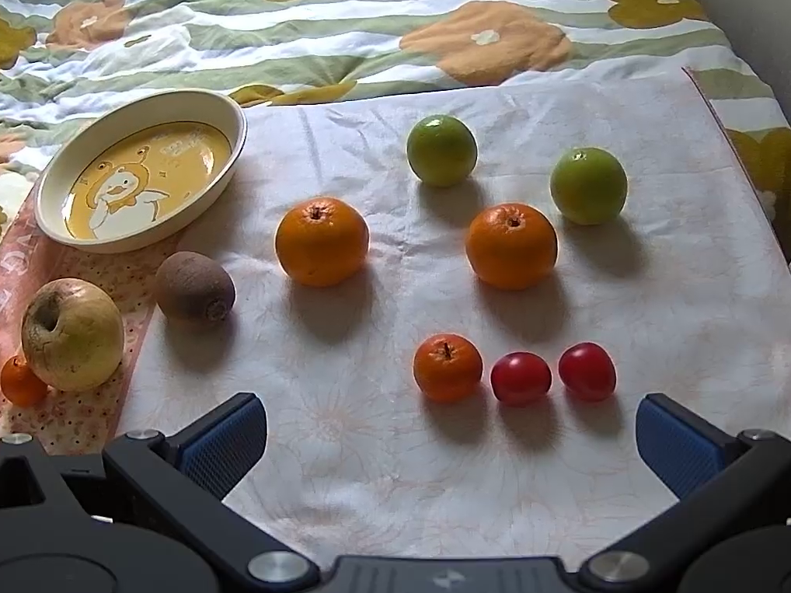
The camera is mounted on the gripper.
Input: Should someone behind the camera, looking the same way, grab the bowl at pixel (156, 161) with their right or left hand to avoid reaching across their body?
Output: Left.
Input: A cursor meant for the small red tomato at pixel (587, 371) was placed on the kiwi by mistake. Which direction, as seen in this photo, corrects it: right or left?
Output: Right.
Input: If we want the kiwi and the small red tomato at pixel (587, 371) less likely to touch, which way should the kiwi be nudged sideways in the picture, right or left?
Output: Left.
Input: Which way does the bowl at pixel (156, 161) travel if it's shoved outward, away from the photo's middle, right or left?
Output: Left.
